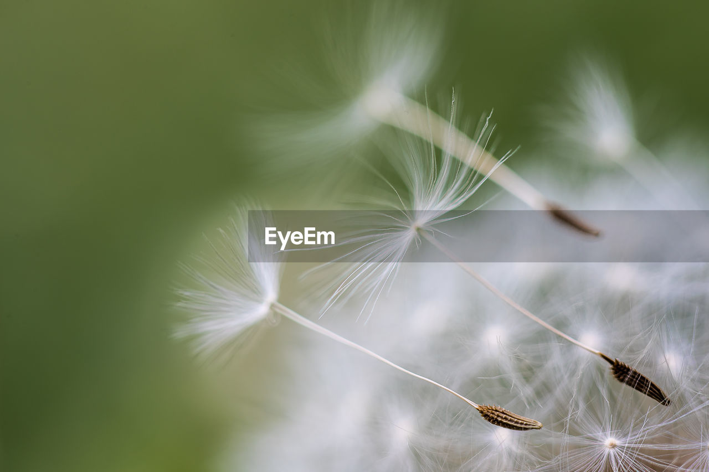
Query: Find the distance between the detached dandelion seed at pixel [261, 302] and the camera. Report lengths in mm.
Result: 34 mm
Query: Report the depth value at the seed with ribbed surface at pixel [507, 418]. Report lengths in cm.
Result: 2.9 cm
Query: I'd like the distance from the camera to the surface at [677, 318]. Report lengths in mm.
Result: 32 mm
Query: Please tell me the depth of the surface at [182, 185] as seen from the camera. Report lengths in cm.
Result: 4.4 cm
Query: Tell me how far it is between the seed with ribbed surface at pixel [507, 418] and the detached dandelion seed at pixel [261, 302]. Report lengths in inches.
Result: 0.5 in
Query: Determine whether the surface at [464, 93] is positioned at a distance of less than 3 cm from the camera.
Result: Nope
